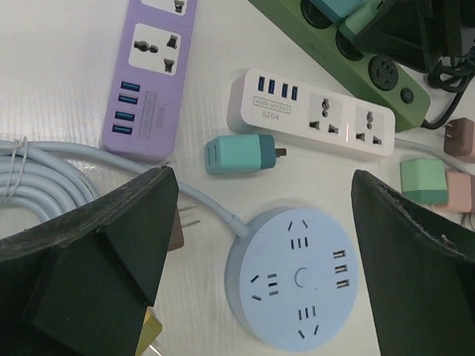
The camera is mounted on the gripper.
The lateral move that lines the hand up with the round blue socket is 2 centimetres to the right.
The range from the camera to the round blue socket is 30 centimetres.
